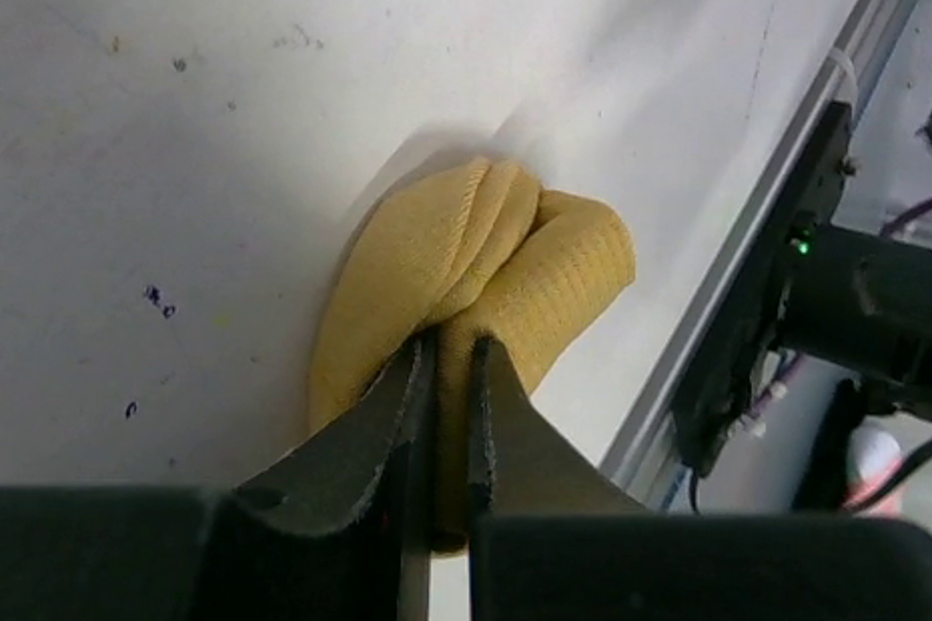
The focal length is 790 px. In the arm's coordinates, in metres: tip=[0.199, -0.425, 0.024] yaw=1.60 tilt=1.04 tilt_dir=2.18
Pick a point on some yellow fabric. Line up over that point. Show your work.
Yellow fabric: at (484, 265)
Spot straight below the gripper: (396, 329)
Gap right in the image: about 0.003 m
Gap up in the image: about 0.017 m
Image right, in the arm's axes = (cos(yaw), sin(yaw)) = (cos(1.60), sin(1.60)) = (-0.029, 1.000)
Image up, in the arm's axes = (-sin(yaw), cos(yaw)) = (-1.000, -0.029)
Move = gap right * image right + gap up * image up = 0.003 * (-0.029, 1.000) + 0.017 * (-1.000, -0.029) = (-0.017, 0.003) m
Target = tip + move = (0.199, -0.425) + (-0.017, 0.003) = (0.182, -0.422) m
Distance to move = sqrt((-0.017)^2 + 0.003^2) = 0.017 m
Lined up already (within 0.02 m)? 0.017 < 0.02, so yes
